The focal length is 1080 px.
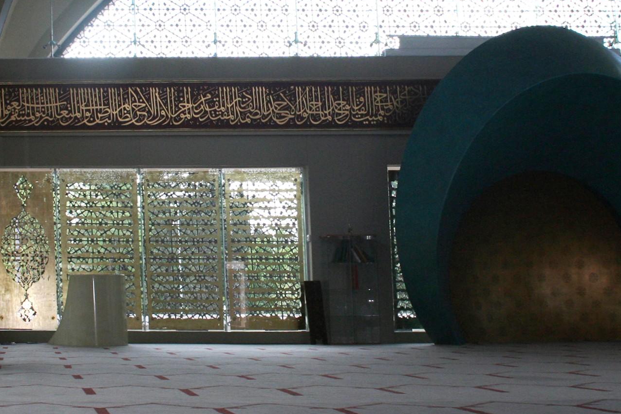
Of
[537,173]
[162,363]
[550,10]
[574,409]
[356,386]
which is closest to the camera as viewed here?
[574,409]

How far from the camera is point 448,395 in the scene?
454 cm

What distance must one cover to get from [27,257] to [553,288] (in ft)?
15.0

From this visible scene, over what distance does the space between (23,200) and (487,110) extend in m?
4.54

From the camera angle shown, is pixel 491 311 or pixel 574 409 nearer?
pixel 574 409

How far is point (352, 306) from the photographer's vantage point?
9423 mm

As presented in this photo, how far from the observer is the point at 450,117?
7518 millimetres

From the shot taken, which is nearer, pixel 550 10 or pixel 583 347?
pixel 583 347

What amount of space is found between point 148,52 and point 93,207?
1.51 m

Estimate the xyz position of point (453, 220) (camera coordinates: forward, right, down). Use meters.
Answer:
(7.72, 1.02, 0.10)

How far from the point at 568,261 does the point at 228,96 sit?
3347mm

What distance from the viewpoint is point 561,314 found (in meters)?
8.49

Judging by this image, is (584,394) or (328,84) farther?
(328,84)

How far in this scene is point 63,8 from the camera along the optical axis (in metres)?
10.2

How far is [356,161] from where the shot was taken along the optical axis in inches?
385

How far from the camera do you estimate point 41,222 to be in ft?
32.1

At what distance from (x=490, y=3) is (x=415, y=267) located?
3.79 metres

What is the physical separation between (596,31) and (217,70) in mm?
3723

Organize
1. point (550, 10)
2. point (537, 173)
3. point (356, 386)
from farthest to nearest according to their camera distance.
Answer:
point (550, 10) → point (537, 173) → point (356, 386)

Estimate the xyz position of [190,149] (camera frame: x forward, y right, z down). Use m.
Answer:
(9.79, -1.07, -0.52)

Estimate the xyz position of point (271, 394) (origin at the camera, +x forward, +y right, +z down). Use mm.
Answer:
(4749, -165, 806)

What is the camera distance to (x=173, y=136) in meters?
9.76

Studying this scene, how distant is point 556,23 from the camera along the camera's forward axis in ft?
34.3
